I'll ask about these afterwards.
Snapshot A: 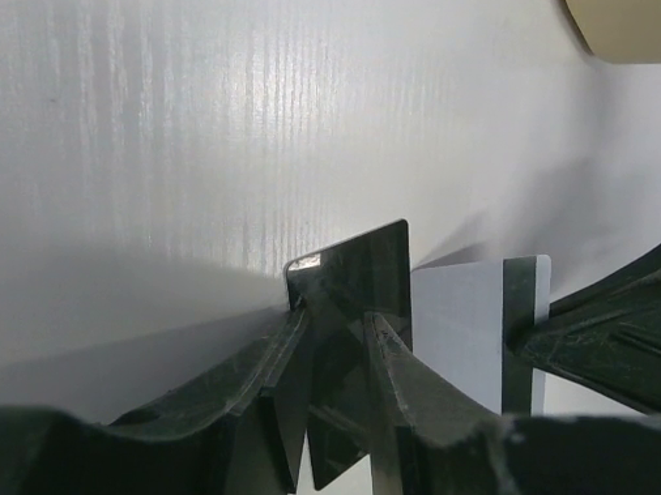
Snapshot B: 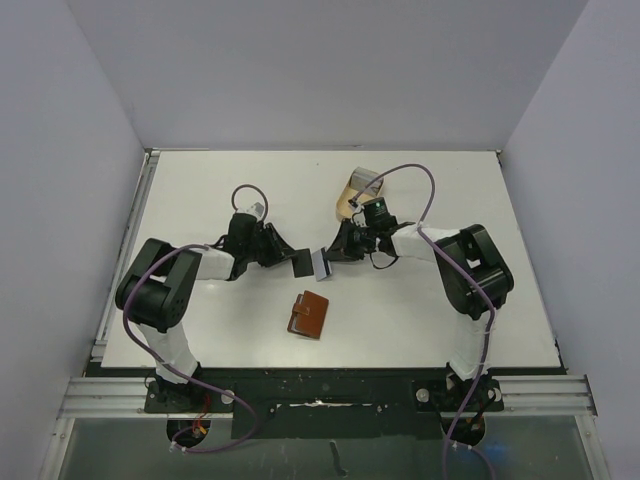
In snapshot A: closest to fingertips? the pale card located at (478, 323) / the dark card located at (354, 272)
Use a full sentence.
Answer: Of the two candidates, the pale card located at (478, 323) and the dark card located at (354, 272), the one nearest the TCP is the dark card.
